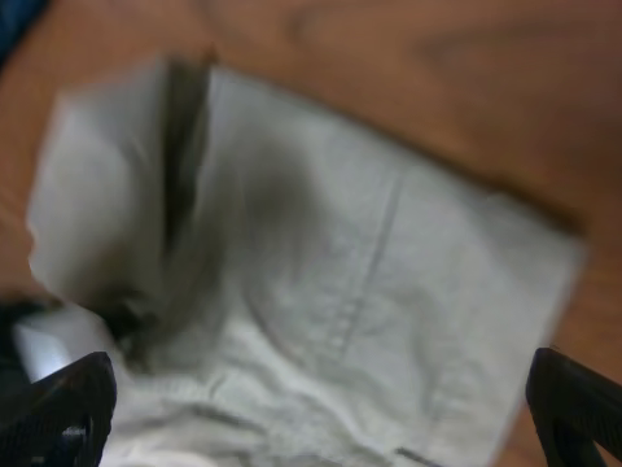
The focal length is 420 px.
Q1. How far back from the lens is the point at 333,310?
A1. 11.3 inches

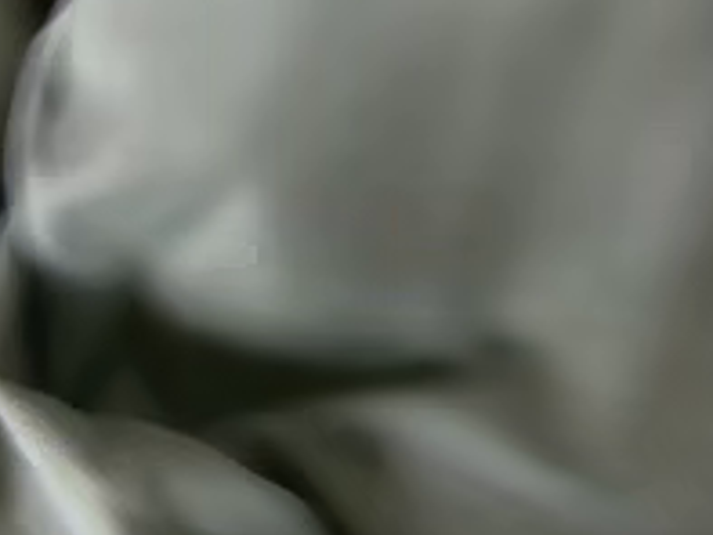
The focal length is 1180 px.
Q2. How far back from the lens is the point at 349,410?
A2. 6.8 inches

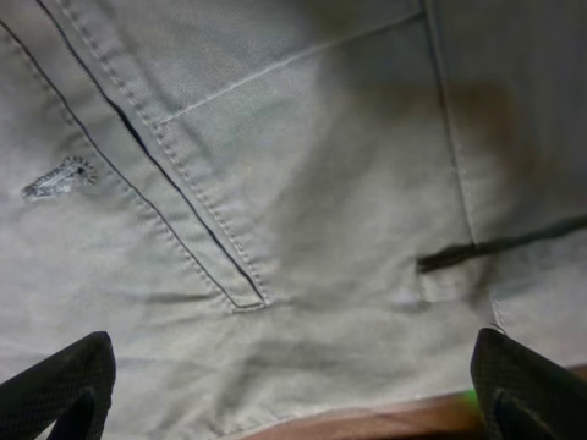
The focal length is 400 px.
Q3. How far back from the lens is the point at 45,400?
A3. 2.7 inches

